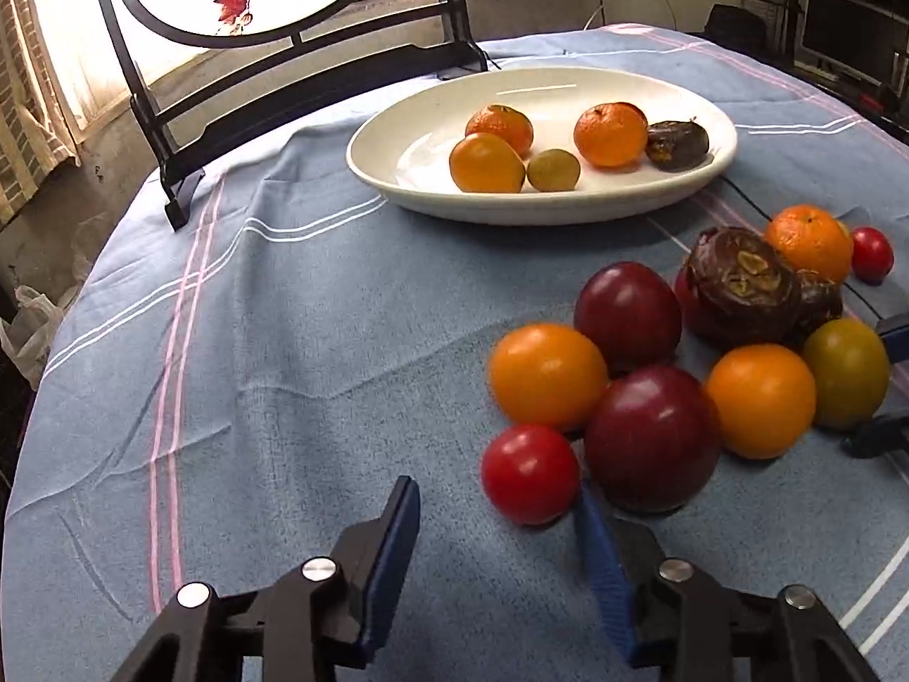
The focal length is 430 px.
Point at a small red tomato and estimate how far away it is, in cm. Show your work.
Pixel: (531, 473)
Endpoints: (499, 435), (564, 513)
Size in the image = sqrt((564 - 499)^2 + (513 - 435)^2) = 102 px
Actual size ≈ 2.7 cm
Depth = focal length * actual size / size in the image = 430 * 2.7 / 102 = 11.4 cm
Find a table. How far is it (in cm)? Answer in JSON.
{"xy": [276, 355], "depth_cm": 16.7}
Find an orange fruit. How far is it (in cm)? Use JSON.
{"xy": [547, 376], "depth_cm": 12.2}
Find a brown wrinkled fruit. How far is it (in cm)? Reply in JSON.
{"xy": [744, 288], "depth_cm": 10.9}
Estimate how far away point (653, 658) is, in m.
0.062
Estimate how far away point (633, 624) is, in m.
0.065
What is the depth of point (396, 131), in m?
0.279
